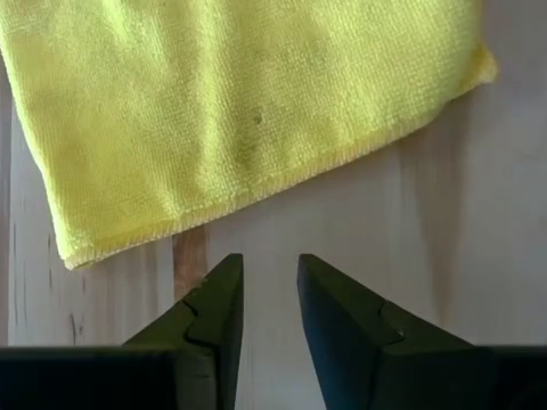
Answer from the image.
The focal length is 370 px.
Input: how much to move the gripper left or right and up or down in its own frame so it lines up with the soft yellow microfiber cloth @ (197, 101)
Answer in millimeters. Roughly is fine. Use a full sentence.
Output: Aligning the claw with the soft yellow microfiber cloth @ (197, 101) in the gripper frame takes 29 mm left and 45 mm up.
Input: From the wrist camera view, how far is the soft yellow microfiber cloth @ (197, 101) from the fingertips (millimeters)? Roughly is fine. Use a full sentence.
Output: The Euclidean distance from the gripper fingertips to the soft yellow microfiber cloth is 81 mm.
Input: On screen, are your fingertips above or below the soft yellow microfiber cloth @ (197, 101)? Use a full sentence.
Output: The fingertips appear below the soft yellow microfiber cloth @ (197, 101) in the picture.
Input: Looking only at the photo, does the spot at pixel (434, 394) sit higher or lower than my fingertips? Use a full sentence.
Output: The spot at pixel (434, 394) is lower in the photo.
